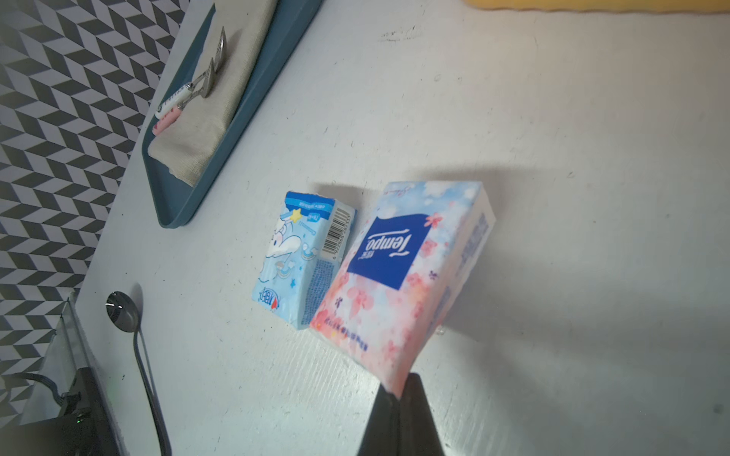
Going straight from the worktop at pixel (x=553, y=158) to the pale blue pack at pixel (x=303, y=257) covers 0.134 m.
Judging by eye, the worktop is 0.119 m from the camera.
The maximum extent of the pink pack at pixel (x=399, y=272) is roughly 0.069 m.
The pink pack at pixel (x=399, y=272) has a width of 0.045 m.
The z-distance from the camera to the pink pack at pixel (x=399, y=272) is 0.086 m.
